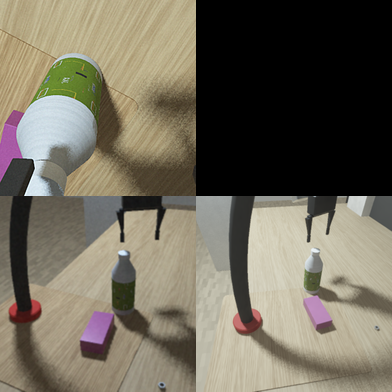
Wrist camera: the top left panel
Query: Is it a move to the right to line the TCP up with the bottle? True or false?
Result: false
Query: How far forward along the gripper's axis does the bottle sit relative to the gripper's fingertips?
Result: About 2.2 inches along the axis.
